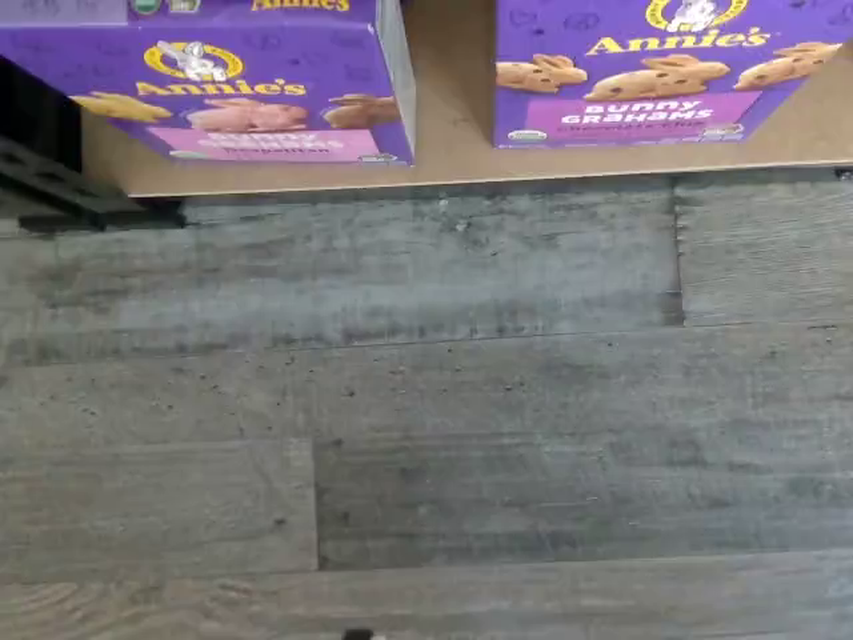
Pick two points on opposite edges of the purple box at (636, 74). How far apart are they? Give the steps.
Physical span: about 13.5 cm
Edges: (497, 74), (812, 74)
Apparent span = 812 - 497 = 315 px
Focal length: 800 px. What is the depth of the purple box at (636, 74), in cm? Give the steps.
Distance from the camera = focal length * physical span / apparent span = 800 * 13.5 / 315 = 34.3 cm
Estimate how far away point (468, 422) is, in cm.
51.4
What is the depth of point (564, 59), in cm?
32.1
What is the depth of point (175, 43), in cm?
27.2
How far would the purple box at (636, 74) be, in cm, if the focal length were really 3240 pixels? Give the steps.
Distance from the camera = focal length * physical span / apparent span = 3240 * 13.5 / 315 = 138.9 cm
